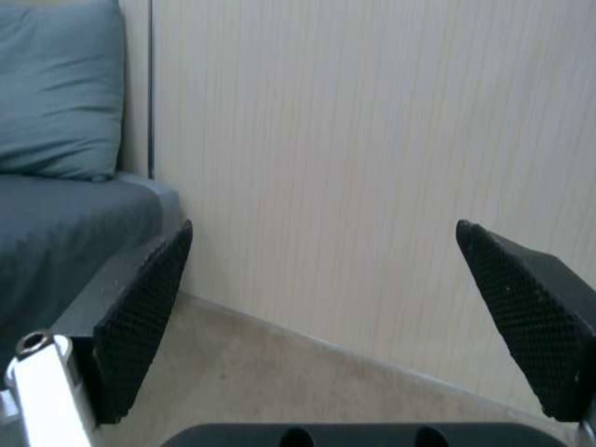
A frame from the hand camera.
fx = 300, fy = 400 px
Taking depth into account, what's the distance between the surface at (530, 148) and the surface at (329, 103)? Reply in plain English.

The distance from the surface at (530, 148) to the surface at (329, 103) is 443 mm.

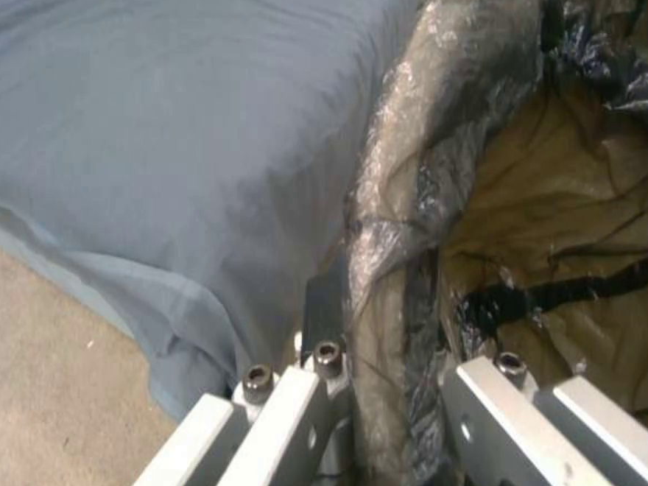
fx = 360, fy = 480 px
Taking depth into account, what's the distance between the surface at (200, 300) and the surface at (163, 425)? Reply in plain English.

The distance from the surface at (200, 300) to the surface at (163, 425) is 320 mm.

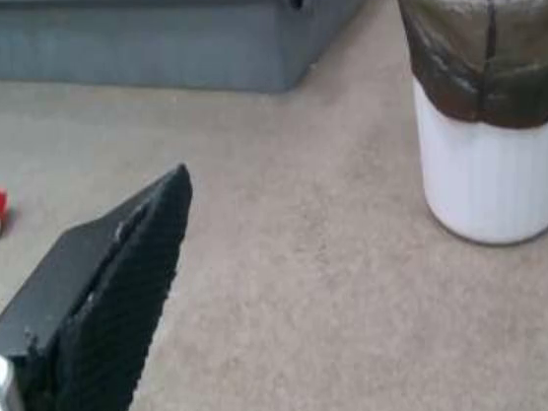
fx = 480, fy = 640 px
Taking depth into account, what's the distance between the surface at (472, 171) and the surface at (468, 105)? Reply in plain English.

The distance from the surface at (472, 171) to the surface at (468, 105) is 70 mm.

